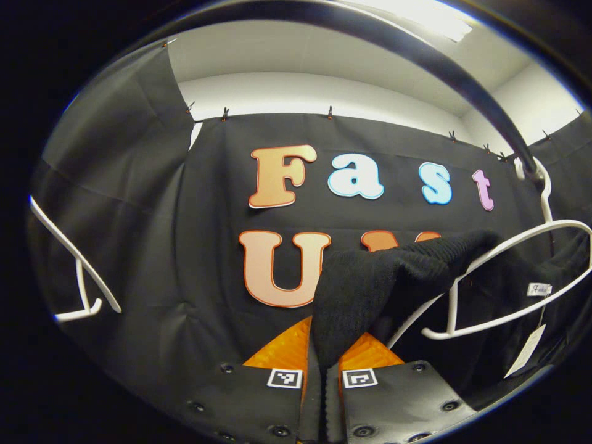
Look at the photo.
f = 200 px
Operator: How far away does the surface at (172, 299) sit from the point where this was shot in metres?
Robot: 0.598 meters
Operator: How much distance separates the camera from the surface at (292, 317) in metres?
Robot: 0.664 meters
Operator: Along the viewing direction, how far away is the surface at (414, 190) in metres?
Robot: 0.727 meters
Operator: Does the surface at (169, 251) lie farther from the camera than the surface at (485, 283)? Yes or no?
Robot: Yes
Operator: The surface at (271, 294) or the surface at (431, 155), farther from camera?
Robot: The surface at (431, 155)
